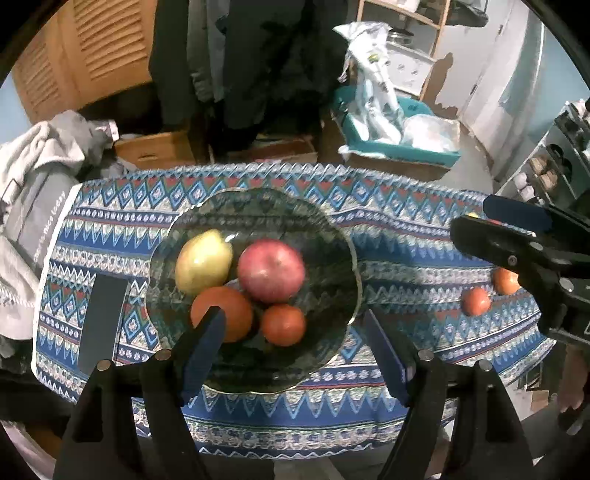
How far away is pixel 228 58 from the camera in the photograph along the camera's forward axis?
0.326m

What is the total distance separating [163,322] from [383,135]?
1.987 feet

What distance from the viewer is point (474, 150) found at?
3.897ft

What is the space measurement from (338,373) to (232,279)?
17.3 cm

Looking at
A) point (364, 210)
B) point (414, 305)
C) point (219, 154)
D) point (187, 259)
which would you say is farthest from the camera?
point (219, 154)

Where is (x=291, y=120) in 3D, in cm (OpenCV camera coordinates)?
(-0.9, -45.5, 71.4)

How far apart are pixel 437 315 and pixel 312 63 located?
1.928 ft

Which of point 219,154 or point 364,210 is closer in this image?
point 364,210

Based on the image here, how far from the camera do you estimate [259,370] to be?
0.768 feet

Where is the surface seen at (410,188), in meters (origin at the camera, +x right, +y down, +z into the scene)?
(0.206, -0.107, 0.351)

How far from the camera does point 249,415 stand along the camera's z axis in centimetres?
20.0

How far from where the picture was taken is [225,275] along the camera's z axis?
0.804 ft

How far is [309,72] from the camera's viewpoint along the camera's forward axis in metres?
0.437

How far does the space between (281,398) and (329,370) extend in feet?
0.214

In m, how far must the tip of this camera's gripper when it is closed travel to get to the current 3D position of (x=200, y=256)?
0.141

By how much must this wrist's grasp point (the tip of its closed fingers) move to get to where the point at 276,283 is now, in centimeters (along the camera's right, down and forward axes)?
(-1.8, 0.0, 9.6)

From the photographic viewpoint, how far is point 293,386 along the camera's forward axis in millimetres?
184

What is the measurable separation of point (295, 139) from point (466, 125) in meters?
1.679

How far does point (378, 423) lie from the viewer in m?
0.188

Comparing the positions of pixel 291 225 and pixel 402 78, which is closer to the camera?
pixel 291 225

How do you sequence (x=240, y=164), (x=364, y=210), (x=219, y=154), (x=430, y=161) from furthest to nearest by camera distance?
(x=219, y=154), (x=430, y=161), (x=240, y=164), (x=364, y=210)

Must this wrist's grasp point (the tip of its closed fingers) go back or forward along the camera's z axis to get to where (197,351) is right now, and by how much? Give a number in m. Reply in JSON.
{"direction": "back", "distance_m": 0.054}

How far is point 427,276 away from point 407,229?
0.263 ft

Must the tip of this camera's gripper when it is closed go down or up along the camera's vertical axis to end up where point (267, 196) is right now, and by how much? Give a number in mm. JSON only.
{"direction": "up", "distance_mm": 105}

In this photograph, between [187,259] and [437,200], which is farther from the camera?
[437,200]

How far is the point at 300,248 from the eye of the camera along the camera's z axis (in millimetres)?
296

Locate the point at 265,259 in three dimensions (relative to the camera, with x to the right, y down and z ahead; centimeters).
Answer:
(-2.9, 1.1, 23.0)
